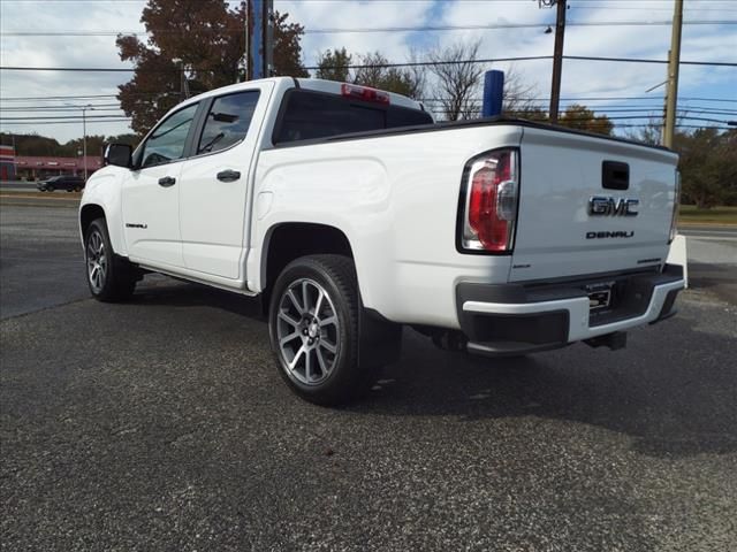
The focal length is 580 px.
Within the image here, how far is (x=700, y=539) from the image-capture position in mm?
2277

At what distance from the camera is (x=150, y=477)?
8.76 feet

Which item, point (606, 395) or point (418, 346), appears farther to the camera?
point (418, 346)

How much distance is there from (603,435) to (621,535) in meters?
1.01

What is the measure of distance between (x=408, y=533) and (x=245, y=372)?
2170 millimetres

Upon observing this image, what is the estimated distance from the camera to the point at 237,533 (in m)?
2.27

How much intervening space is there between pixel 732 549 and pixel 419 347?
2.93 metres

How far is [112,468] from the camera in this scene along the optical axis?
275 cm

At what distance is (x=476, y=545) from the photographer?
221 cm

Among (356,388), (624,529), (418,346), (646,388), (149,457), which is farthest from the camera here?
(418,346)

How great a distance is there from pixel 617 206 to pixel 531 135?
86 centimetres

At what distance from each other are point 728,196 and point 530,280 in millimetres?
54595

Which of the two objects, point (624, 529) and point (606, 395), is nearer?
point (624, 529)

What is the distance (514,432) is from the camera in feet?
10.6

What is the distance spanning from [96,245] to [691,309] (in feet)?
22.2

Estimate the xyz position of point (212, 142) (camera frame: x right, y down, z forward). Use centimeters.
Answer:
(-120, -103, 450)

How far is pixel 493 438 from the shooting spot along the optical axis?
3150mm

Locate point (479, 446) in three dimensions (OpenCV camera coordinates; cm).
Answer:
(58, 89, 305)

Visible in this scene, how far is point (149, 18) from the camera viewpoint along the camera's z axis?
1452 inches

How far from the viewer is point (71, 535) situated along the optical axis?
88.0 inches

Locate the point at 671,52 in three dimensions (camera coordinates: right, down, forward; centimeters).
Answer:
(638, -471, 1230)

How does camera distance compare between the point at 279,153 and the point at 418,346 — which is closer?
the point at 279,153

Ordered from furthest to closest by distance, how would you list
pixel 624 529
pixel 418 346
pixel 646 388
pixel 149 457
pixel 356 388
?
pixel 418 346 > pixel 646 388 > pixel 356 388 > pixel 149 457 > pixel 624 529
